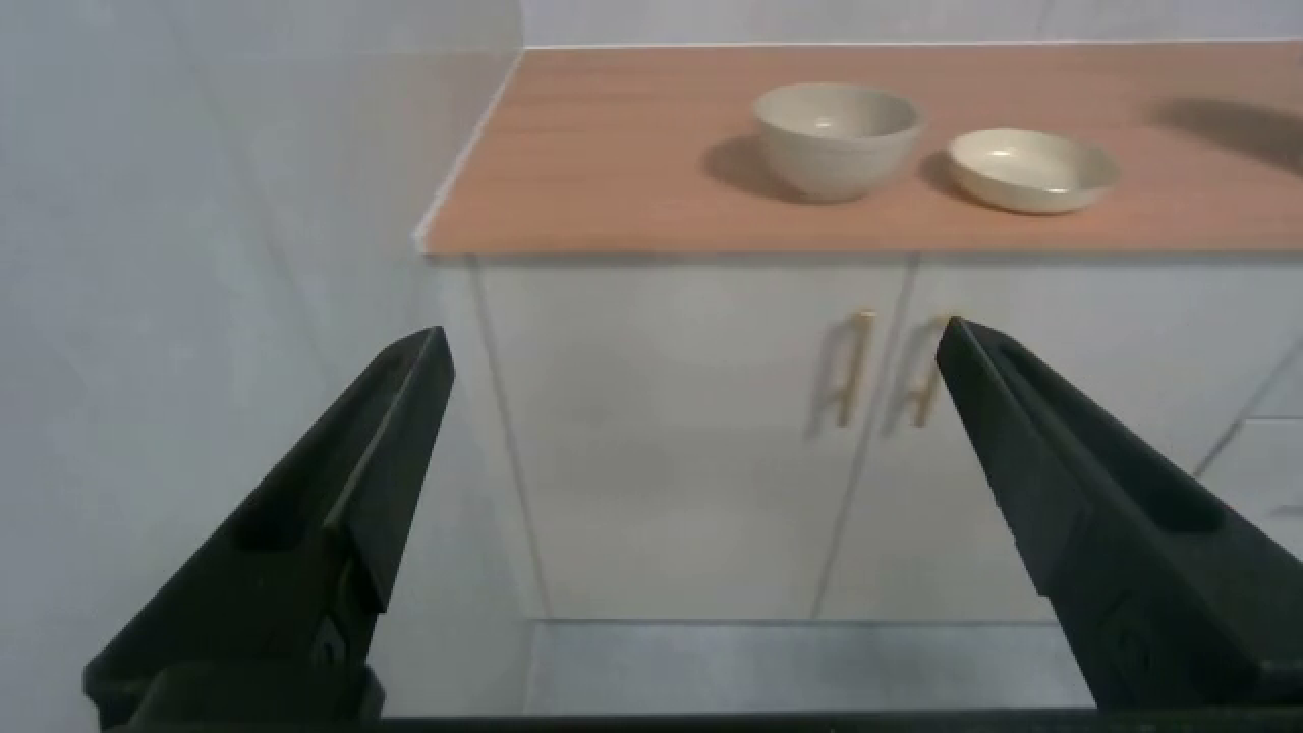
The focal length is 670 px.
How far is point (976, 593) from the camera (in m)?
0.947
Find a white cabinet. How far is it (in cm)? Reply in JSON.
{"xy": [693, 426], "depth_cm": 71.5}
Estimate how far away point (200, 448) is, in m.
0.299
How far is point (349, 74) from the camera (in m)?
0.425
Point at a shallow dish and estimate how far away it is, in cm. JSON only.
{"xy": [1029, 167], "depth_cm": 64.2}
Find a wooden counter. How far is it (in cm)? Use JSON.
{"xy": [609, 141], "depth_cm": 70.1}
